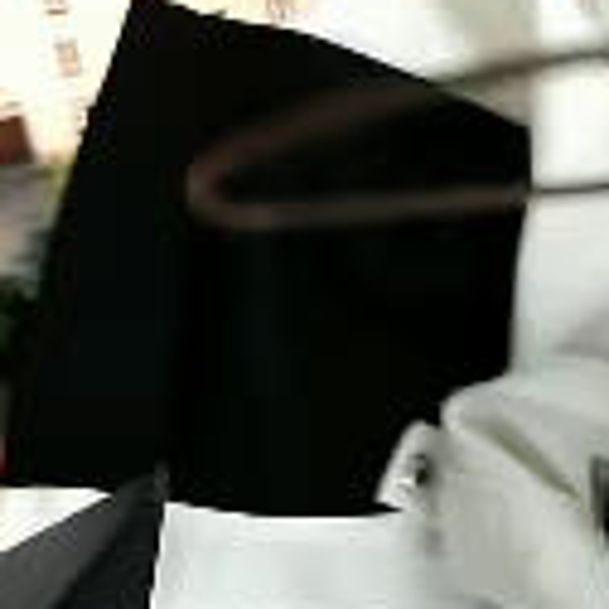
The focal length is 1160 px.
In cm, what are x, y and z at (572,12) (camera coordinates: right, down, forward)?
(9.0, -9.8, 38.8)

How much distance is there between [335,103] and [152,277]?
83mm

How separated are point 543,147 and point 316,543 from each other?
152mm

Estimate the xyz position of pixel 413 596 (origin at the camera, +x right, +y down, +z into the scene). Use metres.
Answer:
(0.037, 0.099, 0.388)

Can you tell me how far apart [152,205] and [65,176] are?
0.026 m

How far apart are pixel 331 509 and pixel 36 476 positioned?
0.095m

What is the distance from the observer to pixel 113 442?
344mm

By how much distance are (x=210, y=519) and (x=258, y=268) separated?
7.9 centimetres

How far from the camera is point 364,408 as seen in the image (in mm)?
380

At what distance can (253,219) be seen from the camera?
36.0cm

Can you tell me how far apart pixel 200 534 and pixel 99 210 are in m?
0.102

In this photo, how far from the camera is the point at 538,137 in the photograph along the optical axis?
39.4cm

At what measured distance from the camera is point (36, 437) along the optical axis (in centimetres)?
33.6

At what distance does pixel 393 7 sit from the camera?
380mm

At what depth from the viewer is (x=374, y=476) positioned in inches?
15.02

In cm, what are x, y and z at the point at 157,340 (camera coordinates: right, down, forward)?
(-4.4, 1.1, 34.9)

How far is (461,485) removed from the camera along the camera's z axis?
1.245 feet

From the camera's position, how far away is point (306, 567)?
371 millimetres
